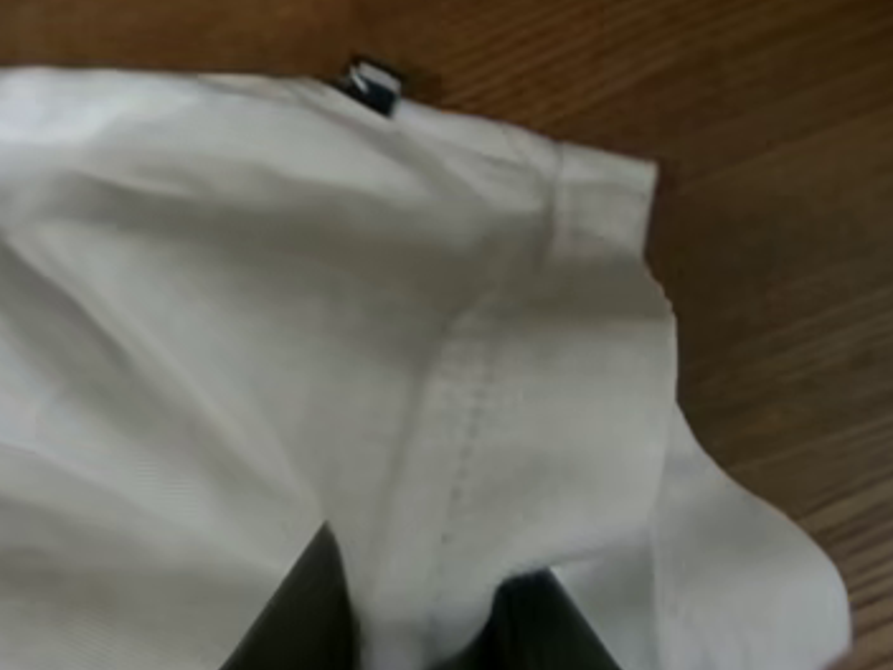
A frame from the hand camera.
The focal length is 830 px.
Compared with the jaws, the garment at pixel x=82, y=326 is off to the left.
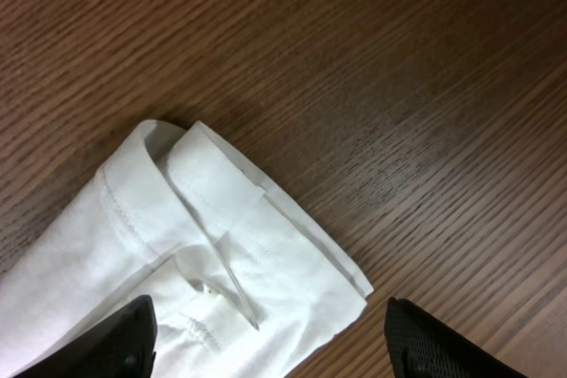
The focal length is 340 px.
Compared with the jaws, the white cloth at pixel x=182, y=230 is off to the left.
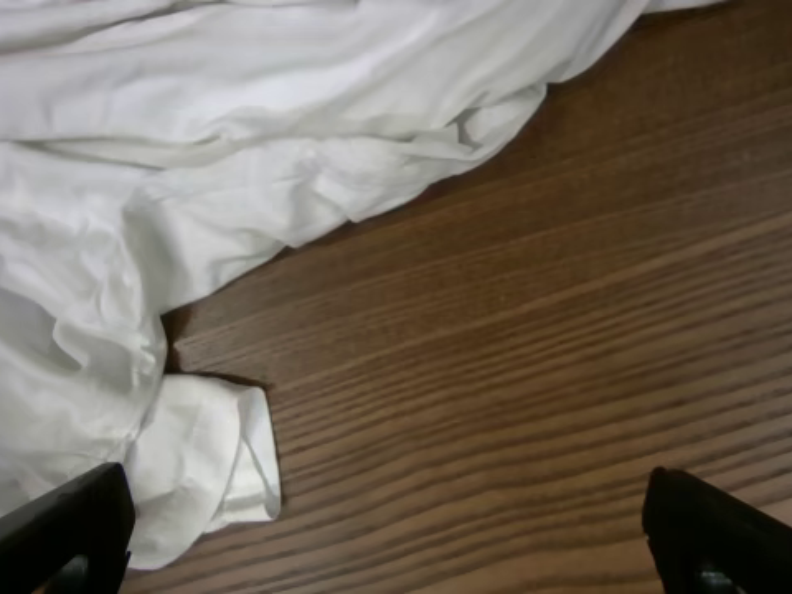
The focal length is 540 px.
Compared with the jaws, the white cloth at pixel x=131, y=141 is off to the left.
